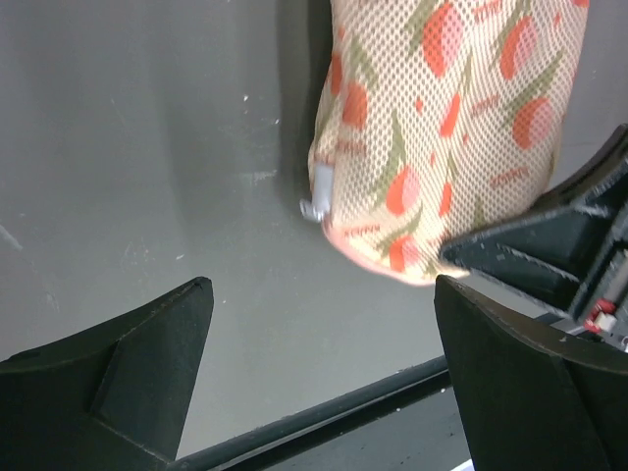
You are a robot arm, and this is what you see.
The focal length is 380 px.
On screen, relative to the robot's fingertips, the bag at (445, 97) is higher.
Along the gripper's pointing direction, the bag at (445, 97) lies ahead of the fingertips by 0.09 m.
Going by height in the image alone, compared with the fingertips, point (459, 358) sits lower.
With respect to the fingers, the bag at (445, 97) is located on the right.
